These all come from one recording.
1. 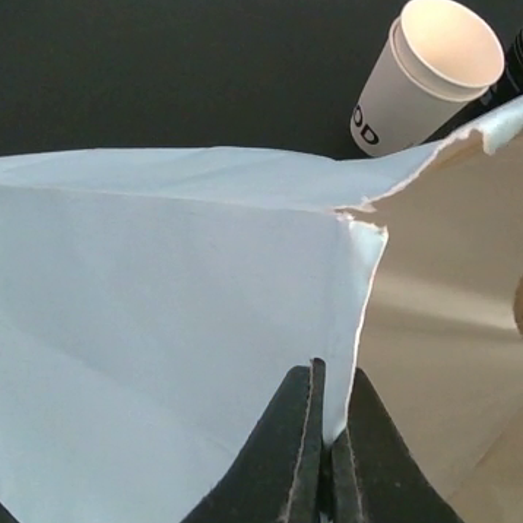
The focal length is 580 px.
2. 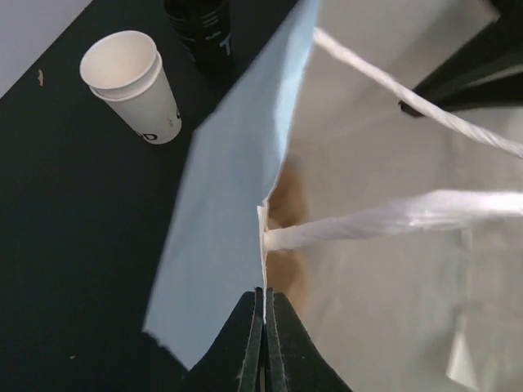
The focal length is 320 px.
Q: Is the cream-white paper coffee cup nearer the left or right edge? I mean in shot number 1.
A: Right.
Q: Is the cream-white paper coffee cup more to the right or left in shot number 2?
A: Left.
